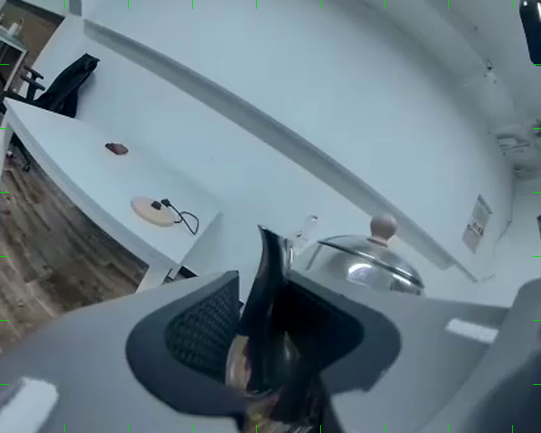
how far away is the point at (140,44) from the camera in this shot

I'd say 105.4 cm.

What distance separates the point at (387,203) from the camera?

It's 144.5 cm away.

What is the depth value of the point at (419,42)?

Roughly 116.8 cm from the viewpoint.

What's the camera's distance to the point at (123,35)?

Its depth is about 100.5 cm.

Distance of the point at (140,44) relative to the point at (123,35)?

The distance is about 26.8 cm.

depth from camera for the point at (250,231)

It's about 154.5 cm away.

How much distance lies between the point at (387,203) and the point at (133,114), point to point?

Around 229.4 cm, point to point.

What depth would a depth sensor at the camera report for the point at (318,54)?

Roughly 117.5 cm from the viewpoint.

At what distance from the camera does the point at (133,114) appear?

About 131.4 cm.

